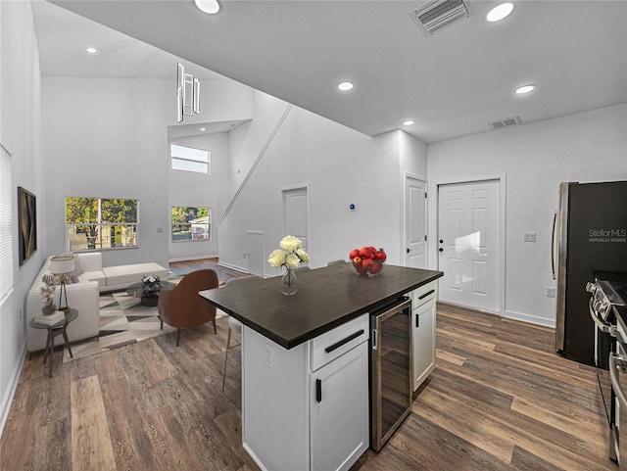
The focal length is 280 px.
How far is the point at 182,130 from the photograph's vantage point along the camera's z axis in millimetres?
7887

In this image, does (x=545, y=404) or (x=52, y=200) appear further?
(x=52, y=200)

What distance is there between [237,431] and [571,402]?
2.48 metres

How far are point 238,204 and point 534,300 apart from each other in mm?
6459

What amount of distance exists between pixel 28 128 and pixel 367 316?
4771 millimetres

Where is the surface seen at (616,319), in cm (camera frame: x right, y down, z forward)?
(164, 46, 149)

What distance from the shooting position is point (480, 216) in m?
4.07

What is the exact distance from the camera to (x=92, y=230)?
19.9 feet

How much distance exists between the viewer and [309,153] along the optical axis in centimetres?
522

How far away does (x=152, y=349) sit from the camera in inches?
117

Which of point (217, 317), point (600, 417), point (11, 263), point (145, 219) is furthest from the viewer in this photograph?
point (145, 219)

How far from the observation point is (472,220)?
4141 mm

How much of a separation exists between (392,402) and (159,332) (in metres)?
2.89

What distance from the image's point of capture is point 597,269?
8.54ft

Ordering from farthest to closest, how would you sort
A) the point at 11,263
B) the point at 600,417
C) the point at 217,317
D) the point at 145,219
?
the point at 145,219, the point at 217,317, the point at 11,263, the point at 600,417

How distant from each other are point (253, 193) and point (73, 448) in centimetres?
563

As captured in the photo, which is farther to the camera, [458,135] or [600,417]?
[458,135]

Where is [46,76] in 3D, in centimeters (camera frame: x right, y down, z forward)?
(-531, -316, 548)

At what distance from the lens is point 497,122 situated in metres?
3.58

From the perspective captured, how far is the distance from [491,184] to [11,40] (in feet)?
18.5

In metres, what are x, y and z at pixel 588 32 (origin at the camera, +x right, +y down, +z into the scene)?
(1.88, -1.39, 1.88)

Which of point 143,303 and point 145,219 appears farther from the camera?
point 145,219

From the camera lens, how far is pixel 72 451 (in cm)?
166
